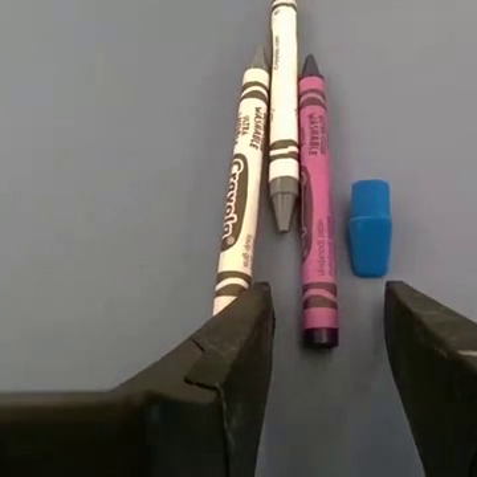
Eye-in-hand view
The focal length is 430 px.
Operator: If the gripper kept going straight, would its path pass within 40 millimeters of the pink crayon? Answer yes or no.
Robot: Yes.
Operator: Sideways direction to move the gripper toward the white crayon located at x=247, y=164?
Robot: Left.
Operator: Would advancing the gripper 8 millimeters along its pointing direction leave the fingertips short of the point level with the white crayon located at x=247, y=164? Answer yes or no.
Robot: Yes.
